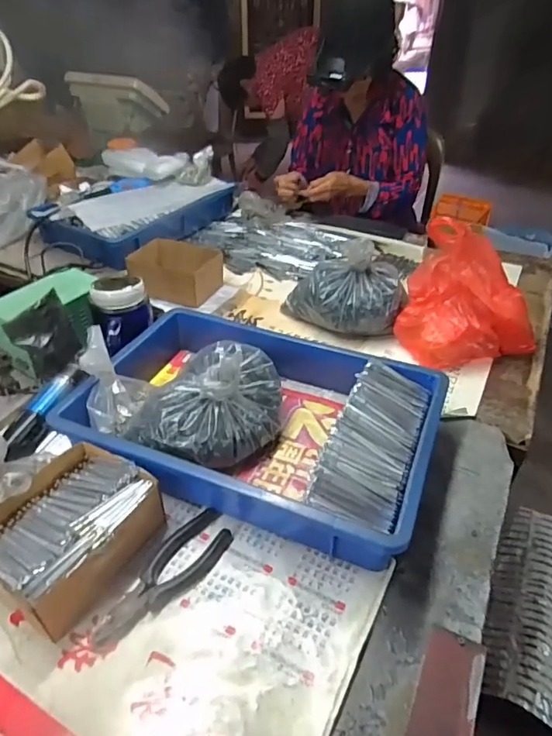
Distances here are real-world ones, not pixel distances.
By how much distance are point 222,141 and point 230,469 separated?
92.96 inches

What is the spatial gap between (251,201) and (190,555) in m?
0.868

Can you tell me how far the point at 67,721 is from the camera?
0.408 metres

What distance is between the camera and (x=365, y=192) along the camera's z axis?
4.037 ft

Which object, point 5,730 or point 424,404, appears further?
point 424,404

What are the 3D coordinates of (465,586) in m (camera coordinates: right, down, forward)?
(0.192, 0.221, 0.496)

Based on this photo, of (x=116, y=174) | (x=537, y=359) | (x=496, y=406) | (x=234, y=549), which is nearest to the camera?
(x=234, y=549)

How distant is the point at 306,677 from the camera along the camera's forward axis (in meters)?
0.431

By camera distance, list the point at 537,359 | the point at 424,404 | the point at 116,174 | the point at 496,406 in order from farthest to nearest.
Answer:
the point at 116,174 → the point at 537,359 → the point at 496,406 → the point at 424,404

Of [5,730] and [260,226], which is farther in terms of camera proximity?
[260,226]

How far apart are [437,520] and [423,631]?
5.02 inches

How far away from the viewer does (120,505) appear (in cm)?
49.4

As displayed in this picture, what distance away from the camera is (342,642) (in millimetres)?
452

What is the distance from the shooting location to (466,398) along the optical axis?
0.722 metres

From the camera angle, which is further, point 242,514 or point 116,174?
point 116,174

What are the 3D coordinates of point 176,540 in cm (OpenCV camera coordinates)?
(-10.9, 18.9, 53.8)

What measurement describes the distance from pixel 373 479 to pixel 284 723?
9.11 inches

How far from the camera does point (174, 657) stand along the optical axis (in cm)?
44.7

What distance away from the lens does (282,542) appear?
1.763ft

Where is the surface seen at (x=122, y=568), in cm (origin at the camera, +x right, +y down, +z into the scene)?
(-15.9, 20.8, 50.9)

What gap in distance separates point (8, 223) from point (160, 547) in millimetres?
882

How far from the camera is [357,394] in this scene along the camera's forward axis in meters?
0.604

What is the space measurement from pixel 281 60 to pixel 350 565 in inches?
78.02
